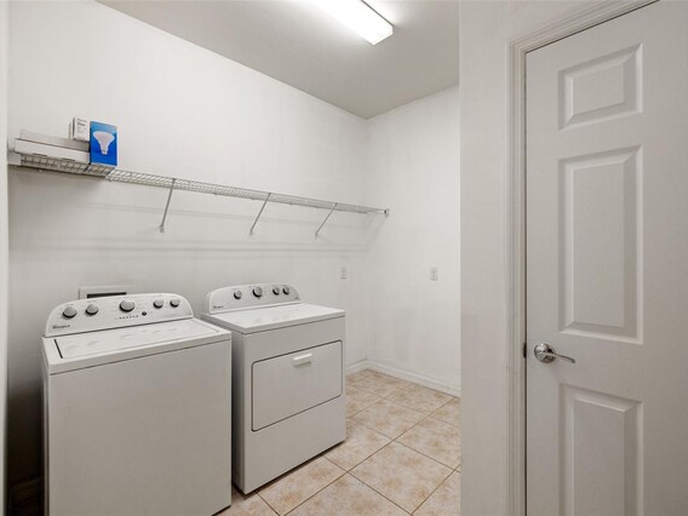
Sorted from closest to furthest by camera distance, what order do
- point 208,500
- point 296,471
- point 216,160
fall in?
1. point 208,500
2. point 296,471
3. point 216,160

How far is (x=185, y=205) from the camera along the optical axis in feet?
7.47

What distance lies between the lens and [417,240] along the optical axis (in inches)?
123

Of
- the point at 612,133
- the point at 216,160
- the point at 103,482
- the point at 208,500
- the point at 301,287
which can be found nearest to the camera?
the point at 612,133

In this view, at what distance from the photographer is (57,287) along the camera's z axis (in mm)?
1827

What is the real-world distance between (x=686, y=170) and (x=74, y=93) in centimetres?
272

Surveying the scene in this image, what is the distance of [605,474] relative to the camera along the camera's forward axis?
3.41 feet

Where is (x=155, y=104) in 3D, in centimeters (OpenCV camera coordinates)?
(-119, -98, 215)

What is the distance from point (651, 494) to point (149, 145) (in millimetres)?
2834

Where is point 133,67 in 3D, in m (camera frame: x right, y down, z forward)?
(-1.28, -1.17, 2.07)

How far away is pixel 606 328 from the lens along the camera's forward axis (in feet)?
3.44

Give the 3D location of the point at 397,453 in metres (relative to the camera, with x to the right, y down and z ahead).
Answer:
(0.34, 1.22, 2.03)

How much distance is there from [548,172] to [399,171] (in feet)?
7.15

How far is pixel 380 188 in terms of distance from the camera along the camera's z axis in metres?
3.41

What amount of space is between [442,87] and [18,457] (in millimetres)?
3706

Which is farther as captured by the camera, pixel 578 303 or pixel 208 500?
pixel 208 500

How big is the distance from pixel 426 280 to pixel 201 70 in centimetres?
244

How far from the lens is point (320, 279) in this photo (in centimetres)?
310

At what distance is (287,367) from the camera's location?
6.12 feet

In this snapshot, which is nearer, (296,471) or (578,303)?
(578,303)

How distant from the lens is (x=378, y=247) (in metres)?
3.44

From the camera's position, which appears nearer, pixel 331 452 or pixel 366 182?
pixel 331 452

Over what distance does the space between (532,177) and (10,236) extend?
241cm
